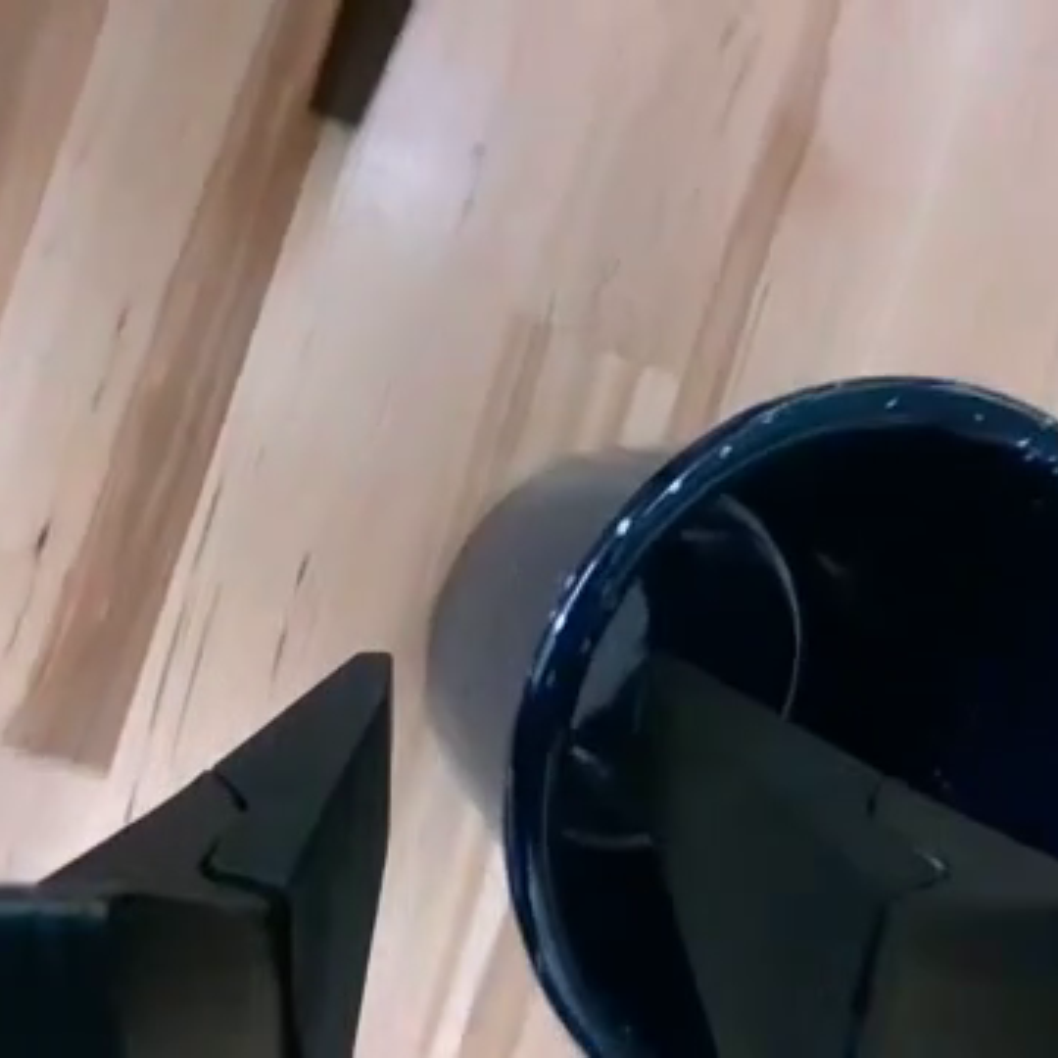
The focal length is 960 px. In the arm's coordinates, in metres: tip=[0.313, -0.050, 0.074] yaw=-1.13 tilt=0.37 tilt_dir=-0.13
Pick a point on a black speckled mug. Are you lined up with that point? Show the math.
Black speckled mug: at (891, 553)
Spot straight below the gripper: (532, 702)
Offset right in the image ~ 0.075 m
Offset up in the image ~ 0.014 m
Image right, in the arm's axes = (cos(yaw), sin(yaw)) = (cos(-1.13), sin(-1.13)) = (0.427, -0.904)
Image up, in the arm's axes = (-sin(yaw), cos(yaw)) = (0.904, 0.427)
Move = offset right * image right + offset up * image up = 0.075 * (0.427, -0.904) + 0.014 * (0.904, 0.427) = (0.045, -0.062) m
Goal = tip + move = (0.313, -0.050) + (0.045, -0.062) = (0.358, -0.112) m
Distance to move = sqrt(0.045**2 + (-0.062)**2) = 0.077 m
Lined up (within 0.02 m)? 0.077 >= 0.02, so no
